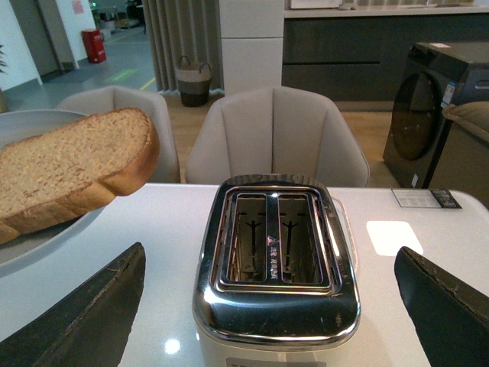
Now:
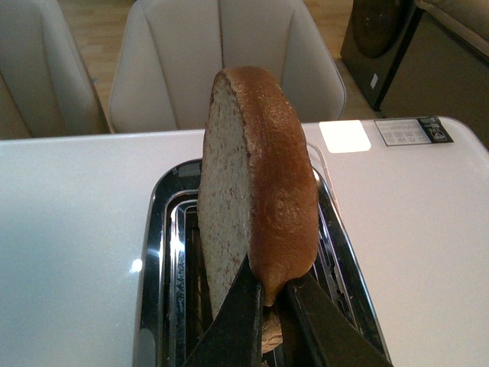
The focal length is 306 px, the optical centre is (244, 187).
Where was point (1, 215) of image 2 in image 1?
[105, 225]
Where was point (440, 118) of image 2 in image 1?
[451, 191]
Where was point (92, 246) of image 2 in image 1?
[163, 250]
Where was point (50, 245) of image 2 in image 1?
hidden
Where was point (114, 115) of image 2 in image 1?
[189, 171]
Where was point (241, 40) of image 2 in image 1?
[287, 128]
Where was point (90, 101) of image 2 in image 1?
[173, 163]
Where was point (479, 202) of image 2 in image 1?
[484, 254]
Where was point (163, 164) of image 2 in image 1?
hidden
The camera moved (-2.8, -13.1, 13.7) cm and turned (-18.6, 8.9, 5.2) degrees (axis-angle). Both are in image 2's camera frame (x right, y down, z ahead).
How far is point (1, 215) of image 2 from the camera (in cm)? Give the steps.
Same point in image 1: (105, 225)
Lens distortion: small
Without the rotation = (105, 225) rotated by (18.6, -8.9, -5.2) degrees = (41, 140)
Parallax in y = 140 - 215 = -75 px
Pixels from centre = 140 - 187 = -47 px
Depth = (focal length * move down - pixels from centre * move ahead) / parallax = (306 * (-13.1) - (-47) * 13.7) / (-75) = (-4008.6 - (-643.9)) / (-75) = -3364.7 / (-75) = 44.9 cm
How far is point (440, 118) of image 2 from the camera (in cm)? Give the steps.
Same point in image 1: (451, 191)
Lens distortion: small
Without the rotation = (451, 191) rotated by (18.6, -8.9, -5.2) degrees = (392, 76)
Parallax in x = 392 - 440 = -48 px
Pixels from centre = 392 - 244 = 148 px
Depth = (focal length * move right - pixels from centre * move ahead) / parallax = (306 * (-2.8) - 148 * 13.7) / (-48) = (-856.8 - 2027.6) / (-48) = -2884.4 / (-48) = 60.1 cm
